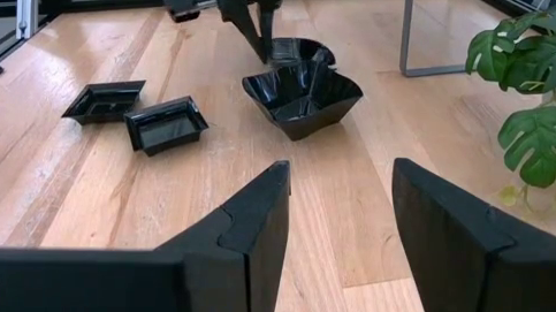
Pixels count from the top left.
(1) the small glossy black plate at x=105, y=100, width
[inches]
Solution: 2.4in
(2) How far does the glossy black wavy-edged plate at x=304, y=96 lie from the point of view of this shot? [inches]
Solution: 14.5in
